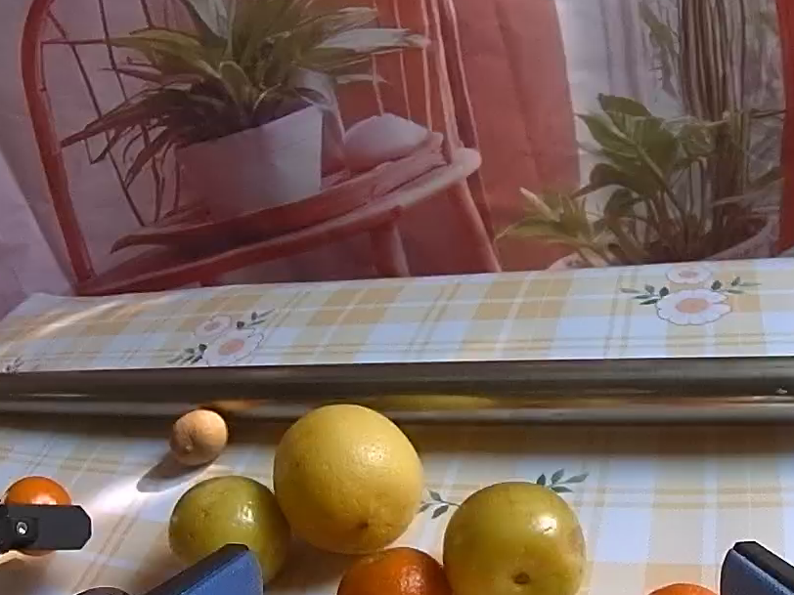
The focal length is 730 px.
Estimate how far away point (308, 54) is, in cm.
60.7
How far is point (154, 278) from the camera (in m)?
0.665
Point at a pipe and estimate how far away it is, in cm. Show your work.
Position in the image: (690, 388)
Edges: (574, 359), (575, 422)
Span in the image = √((575 − 574)² + (422 − 359)²) = 63 px
Physical span ≈ 2.5 cm
Depth = focal length × physical span ÷ span in the image = 730 × 2.5 ÷ 63 = 29.0 cm
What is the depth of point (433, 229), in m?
0.744
